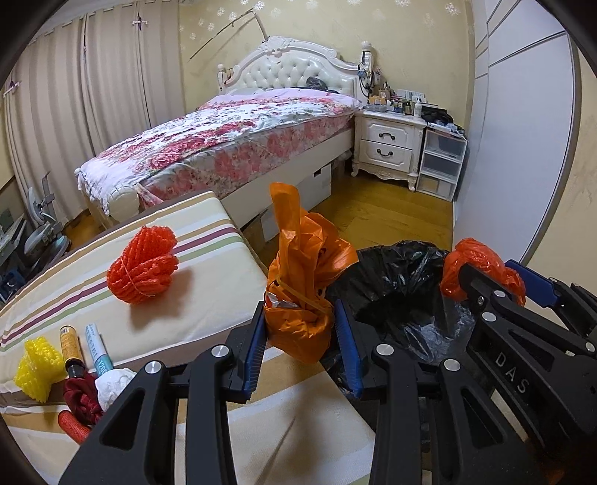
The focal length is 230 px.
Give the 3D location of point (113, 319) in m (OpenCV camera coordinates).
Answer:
(-0.186, 0.069, 0.161)

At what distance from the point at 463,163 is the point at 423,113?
49.0cm

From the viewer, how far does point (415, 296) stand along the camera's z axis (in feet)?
0.973

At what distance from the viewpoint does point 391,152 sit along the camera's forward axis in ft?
4.881

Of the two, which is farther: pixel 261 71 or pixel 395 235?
pixel 261 71

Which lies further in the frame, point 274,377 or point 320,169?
point 320,169

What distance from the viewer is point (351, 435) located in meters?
0.100

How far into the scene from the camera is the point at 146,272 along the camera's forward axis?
156 mm

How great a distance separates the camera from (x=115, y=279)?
145 millimetres

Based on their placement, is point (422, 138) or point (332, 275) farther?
point (422, 138)

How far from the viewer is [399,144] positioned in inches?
56.05

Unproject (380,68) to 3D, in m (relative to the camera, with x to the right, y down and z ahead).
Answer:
(0.674, -1.565, 1.415)

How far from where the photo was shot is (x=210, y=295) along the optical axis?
184mm

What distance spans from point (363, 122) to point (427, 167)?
57.9 centimetres

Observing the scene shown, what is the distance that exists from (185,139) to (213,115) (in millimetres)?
780

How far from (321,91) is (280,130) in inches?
35.06

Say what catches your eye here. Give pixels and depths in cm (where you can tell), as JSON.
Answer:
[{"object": "bed", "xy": [231, 141], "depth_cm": 71.9}, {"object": "striped table", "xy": [209, 223], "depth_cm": 26.6}, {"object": "yellow foam net", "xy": [36, 369]}, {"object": "tied orange plastic bag", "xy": [302, 283], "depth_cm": 10.5}, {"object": "black-lined trash bin", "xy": [395, 283], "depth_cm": 30.4}, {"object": "white wad", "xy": [111, 384]}]

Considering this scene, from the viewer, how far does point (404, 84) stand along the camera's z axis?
4.634ft
